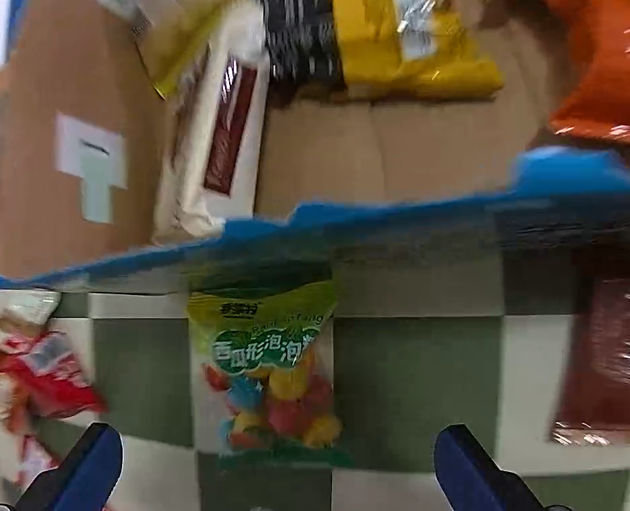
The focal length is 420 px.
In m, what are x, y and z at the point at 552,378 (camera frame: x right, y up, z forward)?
(0.115, -0.054, 0.171)

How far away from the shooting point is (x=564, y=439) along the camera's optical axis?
16.5cm

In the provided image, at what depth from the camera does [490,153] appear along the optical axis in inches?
7.14

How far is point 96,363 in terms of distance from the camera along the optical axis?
0.811 feet

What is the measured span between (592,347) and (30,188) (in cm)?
25.2

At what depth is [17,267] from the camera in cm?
12.2

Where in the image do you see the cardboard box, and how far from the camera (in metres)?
[381,159], 0.194 metres

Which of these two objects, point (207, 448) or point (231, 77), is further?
point (207, 448)

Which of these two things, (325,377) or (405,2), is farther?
(325,377)

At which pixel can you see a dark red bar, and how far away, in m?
(617, 368), 0.159 m

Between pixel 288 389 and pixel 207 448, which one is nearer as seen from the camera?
pixel 288 389

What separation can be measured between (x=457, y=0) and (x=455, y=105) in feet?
0.226

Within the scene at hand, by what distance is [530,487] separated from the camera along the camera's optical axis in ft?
0.546

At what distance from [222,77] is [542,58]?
15.9cm

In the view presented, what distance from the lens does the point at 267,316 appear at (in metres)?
0.194

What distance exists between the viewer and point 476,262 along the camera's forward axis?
18.6 cm

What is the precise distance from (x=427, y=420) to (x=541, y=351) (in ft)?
0.213

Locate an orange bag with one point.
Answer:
[624,65]

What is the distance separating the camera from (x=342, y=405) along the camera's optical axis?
7.85 inches

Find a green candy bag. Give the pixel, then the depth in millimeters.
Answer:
(273, 375), 190 millimeters

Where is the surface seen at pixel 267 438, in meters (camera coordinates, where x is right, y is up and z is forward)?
(-0.024, -0.095, 0.202)
